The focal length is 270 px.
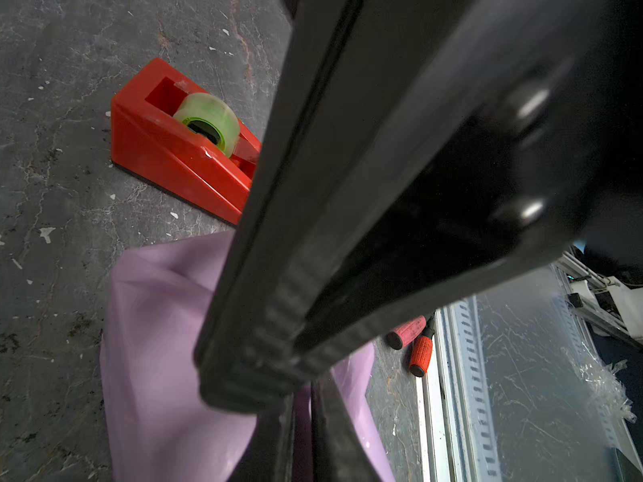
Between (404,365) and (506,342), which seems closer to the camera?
(404,365)

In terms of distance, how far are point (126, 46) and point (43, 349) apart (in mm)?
267

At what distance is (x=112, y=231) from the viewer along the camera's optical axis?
191 millimetres

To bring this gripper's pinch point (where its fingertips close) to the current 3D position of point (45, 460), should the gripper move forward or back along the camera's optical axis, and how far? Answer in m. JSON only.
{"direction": "forward", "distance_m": 0.043}

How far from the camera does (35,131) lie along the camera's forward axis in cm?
18.4

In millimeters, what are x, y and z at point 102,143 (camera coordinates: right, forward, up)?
(-182, 208, 75)

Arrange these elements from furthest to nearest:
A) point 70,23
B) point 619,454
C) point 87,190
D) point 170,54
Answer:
point 619,454
point 170,54
point 70,23
point 87,190

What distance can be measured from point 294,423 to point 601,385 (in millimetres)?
733

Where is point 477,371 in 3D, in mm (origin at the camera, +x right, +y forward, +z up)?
(203, 377, -159)

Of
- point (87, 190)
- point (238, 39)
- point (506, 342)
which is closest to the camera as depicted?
point (87, 190)

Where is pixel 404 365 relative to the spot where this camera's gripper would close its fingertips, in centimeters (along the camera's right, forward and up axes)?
(9.7, 21.4, -8.0)

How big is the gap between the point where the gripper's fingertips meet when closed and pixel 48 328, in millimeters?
170

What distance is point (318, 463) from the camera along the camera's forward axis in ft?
0.21

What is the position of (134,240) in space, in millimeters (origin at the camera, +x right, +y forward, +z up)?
(-144, 198, 1)

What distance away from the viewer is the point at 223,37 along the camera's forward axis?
338mm

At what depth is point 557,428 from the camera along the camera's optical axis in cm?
43.2

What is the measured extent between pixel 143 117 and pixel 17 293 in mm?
126

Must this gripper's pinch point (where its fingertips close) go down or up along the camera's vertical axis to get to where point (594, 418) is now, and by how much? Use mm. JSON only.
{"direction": "down", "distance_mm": 239}

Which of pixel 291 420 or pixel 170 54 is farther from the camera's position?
pixel 170 54

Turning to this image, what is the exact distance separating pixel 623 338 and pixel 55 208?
1143 millimetres

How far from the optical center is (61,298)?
163 millimetres

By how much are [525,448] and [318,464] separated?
0.45 meters

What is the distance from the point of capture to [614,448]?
51.0 cm

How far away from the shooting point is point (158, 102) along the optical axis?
0.611ft

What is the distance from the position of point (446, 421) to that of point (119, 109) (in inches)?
15.95

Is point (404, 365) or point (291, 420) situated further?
point (404, 365)

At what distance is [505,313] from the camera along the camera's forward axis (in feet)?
1.57
